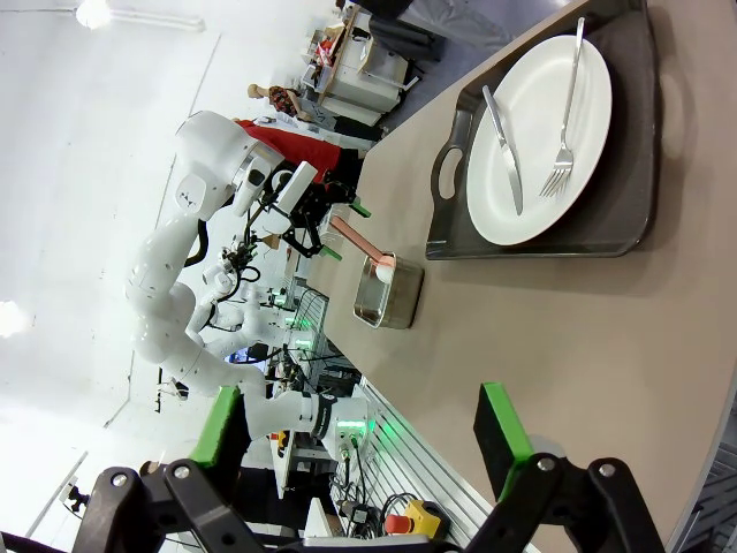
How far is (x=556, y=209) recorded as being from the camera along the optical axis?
365 mm

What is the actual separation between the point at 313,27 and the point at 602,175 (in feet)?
17.623

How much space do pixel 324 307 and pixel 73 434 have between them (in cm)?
376.9

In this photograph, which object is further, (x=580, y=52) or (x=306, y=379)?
(x=306, y=379)

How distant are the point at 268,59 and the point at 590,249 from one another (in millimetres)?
5212

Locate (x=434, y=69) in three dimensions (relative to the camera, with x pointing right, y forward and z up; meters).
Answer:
(0.587, 3.396, 1.935)

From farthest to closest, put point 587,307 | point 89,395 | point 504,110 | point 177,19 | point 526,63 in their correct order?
point 89,395 > point 177,19 > point 504,110 > point 526,63 > point 587,307

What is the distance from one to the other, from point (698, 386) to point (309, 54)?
18.018 feet

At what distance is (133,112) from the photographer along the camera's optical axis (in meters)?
4.128

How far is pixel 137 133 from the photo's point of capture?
4197 mm

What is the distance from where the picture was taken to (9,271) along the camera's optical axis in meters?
3.850

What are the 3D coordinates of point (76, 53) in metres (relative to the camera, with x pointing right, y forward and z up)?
(-3.634, 3.692, 2.871)

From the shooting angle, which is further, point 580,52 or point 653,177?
point 580,52

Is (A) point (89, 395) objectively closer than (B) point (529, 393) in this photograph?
No

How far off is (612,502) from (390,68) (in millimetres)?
4411

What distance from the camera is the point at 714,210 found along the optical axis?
0.720ft

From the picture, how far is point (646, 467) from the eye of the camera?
229mm

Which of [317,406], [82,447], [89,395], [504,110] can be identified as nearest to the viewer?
[504,110]

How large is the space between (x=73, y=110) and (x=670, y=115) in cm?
559.7

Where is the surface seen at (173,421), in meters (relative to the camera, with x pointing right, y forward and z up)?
(-2.465, 4.681, -1.709)

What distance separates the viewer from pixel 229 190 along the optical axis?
0.656 m

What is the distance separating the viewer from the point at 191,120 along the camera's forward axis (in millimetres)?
594

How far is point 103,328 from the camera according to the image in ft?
14.711
